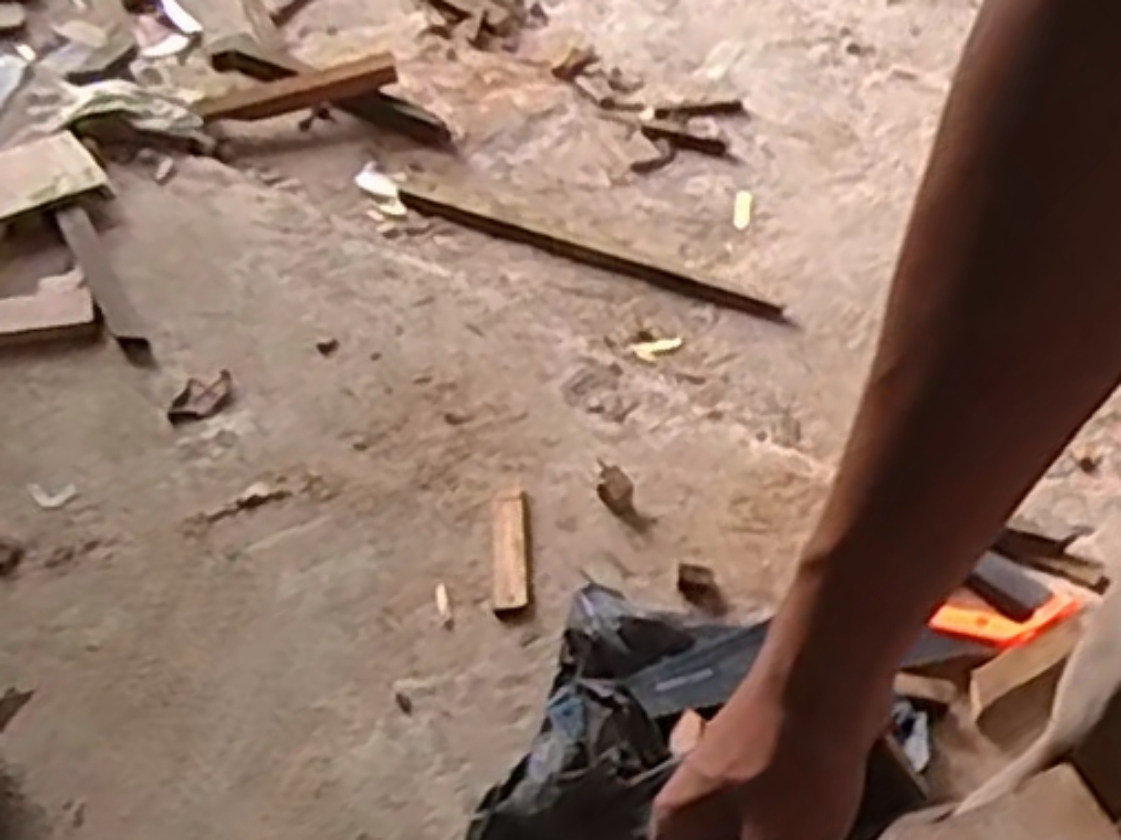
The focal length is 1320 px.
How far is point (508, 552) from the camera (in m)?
1.121
